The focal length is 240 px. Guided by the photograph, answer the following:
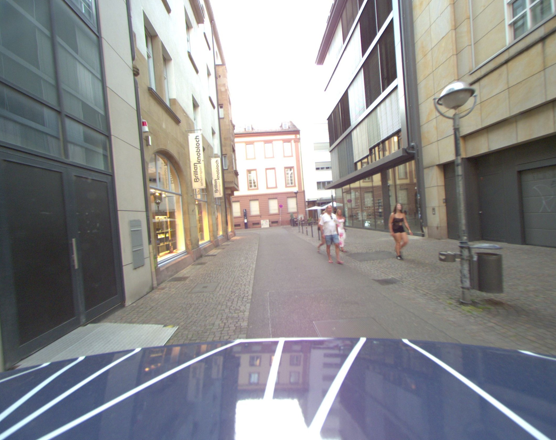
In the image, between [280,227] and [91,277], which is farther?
[280,227]

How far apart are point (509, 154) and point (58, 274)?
1136 centimetres

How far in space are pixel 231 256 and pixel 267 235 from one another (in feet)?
34.6

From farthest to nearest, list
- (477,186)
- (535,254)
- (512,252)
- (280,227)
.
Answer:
(280,227) → (477,186) → (512,252) → (535,254)

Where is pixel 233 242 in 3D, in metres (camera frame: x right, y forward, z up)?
(-2.95, 16.16, -1.54)

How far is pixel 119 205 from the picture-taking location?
4522mm

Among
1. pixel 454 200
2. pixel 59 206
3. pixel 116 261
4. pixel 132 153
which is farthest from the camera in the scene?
pixel 454 200

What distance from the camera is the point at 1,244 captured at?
247 cm

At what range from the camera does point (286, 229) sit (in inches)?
1063

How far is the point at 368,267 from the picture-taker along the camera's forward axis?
7.24 metres

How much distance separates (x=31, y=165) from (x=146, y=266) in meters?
2.91

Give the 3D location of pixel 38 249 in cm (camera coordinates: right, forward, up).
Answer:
(-284, 291, -34)

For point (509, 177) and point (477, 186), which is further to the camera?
point (477, 186)

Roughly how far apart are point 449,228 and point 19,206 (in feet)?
40.0

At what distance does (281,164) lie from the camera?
3466 cm

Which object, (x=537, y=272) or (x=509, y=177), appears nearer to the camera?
(x=537, y=272)

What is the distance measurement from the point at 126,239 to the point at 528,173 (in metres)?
10.8

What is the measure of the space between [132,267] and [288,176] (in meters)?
31.5

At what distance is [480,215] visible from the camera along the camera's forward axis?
860 cm

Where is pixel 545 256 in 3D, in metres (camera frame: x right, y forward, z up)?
(7.29, 6.38, -0.98)

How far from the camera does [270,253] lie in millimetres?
10835

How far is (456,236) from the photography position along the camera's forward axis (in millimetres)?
9340

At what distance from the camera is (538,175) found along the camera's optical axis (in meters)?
6.76
